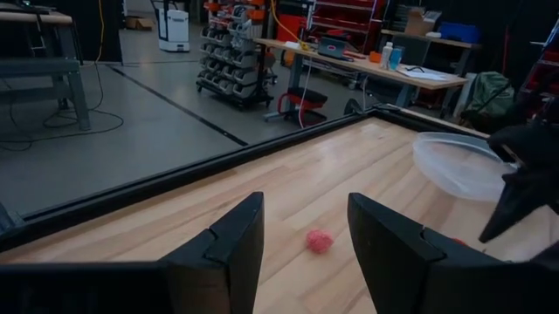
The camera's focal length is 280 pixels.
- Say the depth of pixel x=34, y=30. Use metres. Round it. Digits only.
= 1.9
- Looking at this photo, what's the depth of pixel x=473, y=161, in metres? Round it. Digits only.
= 0.6
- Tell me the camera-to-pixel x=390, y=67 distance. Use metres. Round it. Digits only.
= 2.0
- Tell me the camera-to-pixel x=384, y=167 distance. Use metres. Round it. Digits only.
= 0.5
